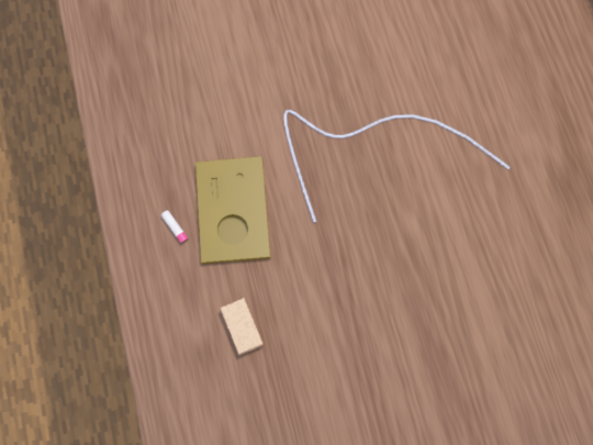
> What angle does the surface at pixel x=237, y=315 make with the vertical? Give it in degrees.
Roughly 90 deg.
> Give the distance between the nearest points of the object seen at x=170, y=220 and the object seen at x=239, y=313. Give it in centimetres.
Roughly 9.4 cm.
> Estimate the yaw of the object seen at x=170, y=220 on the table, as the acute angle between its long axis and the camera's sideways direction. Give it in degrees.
Roughly 53 deg.
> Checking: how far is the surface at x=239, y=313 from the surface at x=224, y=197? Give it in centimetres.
Roughly 14.4 cm.
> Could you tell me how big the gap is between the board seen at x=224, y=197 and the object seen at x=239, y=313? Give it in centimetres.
Roughly 4.7 cm.
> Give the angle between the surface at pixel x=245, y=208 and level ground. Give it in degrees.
Roughly 0 deg.
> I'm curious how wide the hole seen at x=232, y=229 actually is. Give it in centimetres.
Roughly 3.8 cm.
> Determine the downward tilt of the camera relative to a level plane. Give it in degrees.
Roughly 75 deg.
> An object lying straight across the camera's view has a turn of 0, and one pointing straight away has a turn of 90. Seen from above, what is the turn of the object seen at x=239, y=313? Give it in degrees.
Roughly 67 deg.
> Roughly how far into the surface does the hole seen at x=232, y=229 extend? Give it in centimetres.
Roughly 0.8 cm.
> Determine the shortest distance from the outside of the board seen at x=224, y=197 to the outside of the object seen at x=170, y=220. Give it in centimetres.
Roughly 1.4 cm.
